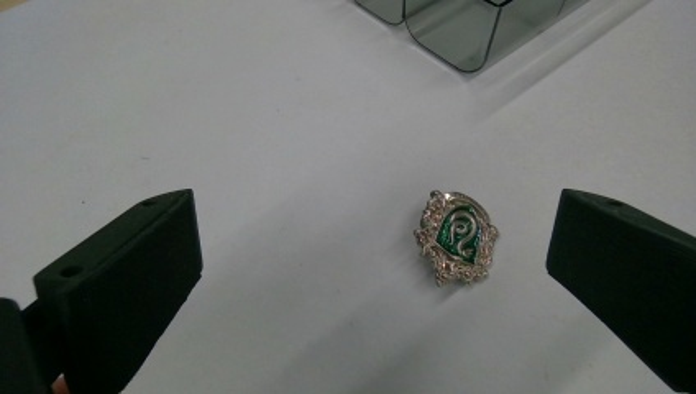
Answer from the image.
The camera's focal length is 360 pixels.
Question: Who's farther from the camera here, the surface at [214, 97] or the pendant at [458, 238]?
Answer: The surface at [214, 97]

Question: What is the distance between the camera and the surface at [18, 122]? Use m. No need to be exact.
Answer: 0.21 m

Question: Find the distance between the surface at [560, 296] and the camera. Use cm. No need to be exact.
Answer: 14 cm

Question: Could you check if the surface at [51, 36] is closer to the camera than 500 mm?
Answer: Yes

